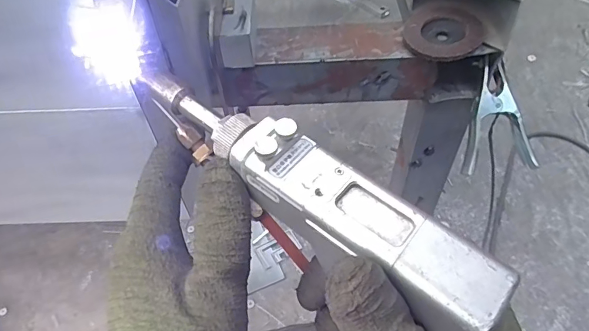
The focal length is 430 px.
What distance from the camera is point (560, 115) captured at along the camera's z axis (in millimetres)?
1186

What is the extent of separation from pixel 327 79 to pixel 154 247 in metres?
0.409

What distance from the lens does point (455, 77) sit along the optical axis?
61.7cm

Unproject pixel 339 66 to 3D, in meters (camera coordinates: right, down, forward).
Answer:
(0.059, -0.130, 0.561)

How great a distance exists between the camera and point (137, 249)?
22.2 cm

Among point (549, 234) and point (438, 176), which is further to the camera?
point (549, 234)

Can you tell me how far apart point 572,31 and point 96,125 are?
5.091 ft

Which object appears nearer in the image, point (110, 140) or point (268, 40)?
point (110, 140)

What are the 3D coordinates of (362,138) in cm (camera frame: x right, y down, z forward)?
(18.1, -7.3, 114.5)

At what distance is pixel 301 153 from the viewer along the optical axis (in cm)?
20.1

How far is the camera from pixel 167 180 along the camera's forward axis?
0.245 metres

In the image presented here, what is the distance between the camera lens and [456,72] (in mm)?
614

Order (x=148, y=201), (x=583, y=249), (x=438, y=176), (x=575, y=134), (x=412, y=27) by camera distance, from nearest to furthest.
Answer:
(x=148, y=201), (x=412, y=27), (x=438, y=176), (x=583, y=249), (x=575, y=134)

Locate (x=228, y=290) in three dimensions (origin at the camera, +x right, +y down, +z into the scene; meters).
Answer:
(-0.032, 0.060, 0.205)

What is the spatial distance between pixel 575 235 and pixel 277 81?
0.797 meters

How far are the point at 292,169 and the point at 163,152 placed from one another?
98 millimetres

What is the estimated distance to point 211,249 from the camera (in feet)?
0.667

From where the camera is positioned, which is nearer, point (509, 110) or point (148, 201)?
point (148, 201)

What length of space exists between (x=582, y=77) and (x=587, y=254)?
623 millimetres

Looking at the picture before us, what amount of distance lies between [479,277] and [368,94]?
1.500 ft

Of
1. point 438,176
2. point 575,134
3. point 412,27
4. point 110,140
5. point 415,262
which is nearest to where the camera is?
point 415,262

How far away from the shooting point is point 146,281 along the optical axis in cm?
21.2

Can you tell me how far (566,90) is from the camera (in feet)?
4.178
